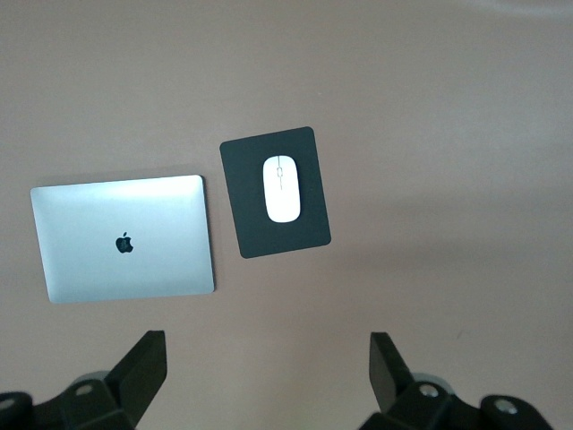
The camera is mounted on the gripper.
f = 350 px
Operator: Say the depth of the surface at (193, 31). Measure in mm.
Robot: 574
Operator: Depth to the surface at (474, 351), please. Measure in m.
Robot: 0.647
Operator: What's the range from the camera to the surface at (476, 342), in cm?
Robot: 64.4
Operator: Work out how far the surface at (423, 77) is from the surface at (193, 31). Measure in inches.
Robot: 15.5
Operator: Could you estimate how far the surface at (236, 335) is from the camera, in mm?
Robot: 642
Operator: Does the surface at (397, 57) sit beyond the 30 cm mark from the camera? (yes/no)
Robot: Yes.
